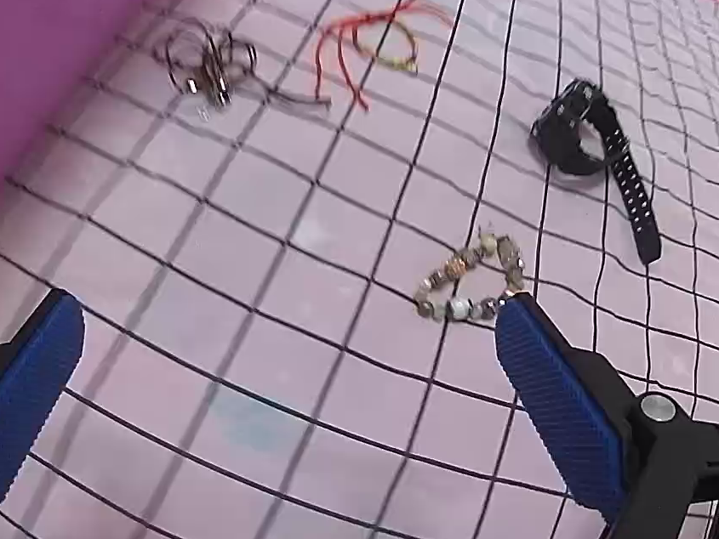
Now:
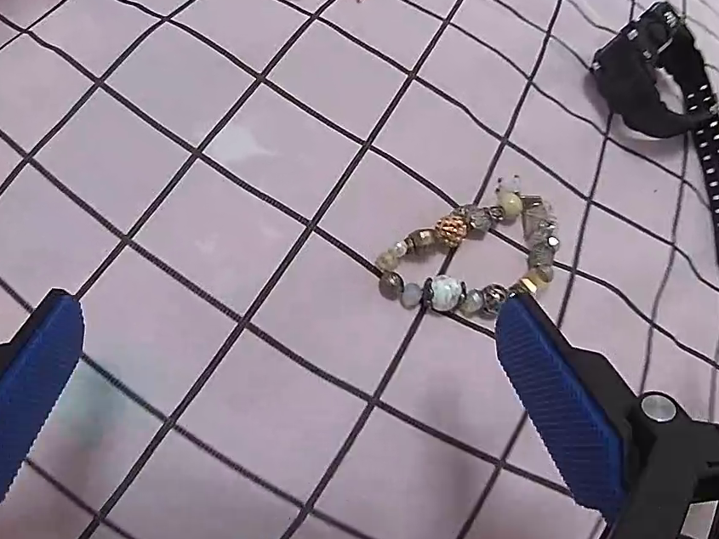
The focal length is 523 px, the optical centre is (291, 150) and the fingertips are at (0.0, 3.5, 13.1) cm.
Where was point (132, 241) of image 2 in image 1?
[260, 312]
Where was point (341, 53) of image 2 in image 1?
[364, 157]
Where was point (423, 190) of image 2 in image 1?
[433, 244]
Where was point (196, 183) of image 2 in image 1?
[291, 265]
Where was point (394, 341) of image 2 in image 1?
[434, 343]
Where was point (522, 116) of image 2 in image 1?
[488, 180]
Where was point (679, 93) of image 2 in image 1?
[599, 137]
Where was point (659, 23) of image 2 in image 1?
[580, 98]
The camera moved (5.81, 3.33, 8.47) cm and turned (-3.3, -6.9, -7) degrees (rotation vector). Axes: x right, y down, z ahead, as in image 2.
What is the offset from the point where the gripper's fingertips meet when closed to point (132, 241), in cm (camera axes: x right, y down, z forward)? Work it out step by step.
In image 1: (260, 312)
Lens distortion: small
Without the rotation = (260, 312) rotated by (3.3, 6.9, 7) degrees = (306, 278)
Parallax in x = 306 - 132 = 174 px
Pixels from centre = 306 - 291 = 15 px
Depth = (focal length * move right - pixels from centre * move ahead) / parallax = (523 * 5.81 - 15 * 8.47) / 174 = (3038.63 - 127.05) / 174 = 2911.58 / 174 = 16.7 cm
Right of the camera ≈ -5.3 cm
Down from the camera ≈ 3.0 cm
Offset = (right, down, depth) - fingertips = (-5.3, 3.0, 16.7) - (0.0, 3.5, 13.1) = (-5.3, -0.5, 3.6) cm
Is that point where the fingertips would close? no
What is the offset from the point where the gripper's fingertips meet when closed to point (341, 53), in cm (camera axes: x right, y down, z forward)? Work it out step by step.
In image 1: (364, 157)
Lens distortion: small
Without the rotation = (364, 157) rotated by (3.3, 6.9, 7) degrees = (430, 140)
Parallax in x = 430 - 341 = 89 px
Pixels from centre = 430 - 291 = 139 px
Depth = (focal length * move right - pixels from centre * move ahead) / parallax = (523 * 5.81 - 139 * 8.47) / 89 = (3038.63 - 1177.33) / 89 = 1861.3 / 89 = 20.9 cm
Right of the camera = (x - centre x) * depth / focal length = (341 - 291) * 20.9 / 523 = 2.0 cm
Down from the camera = (y - centre y) * depth / focal length = (53 - 150) * 20.9 / 523 = -3.9 cm
Offset = (right, down, depth) - fingertips = (2.0, -3.9, 20.9) - (0.0, 3.5, 13.1) = (2.0, -7.4, 7.8) cm
Is that point where the fingertips would close? no
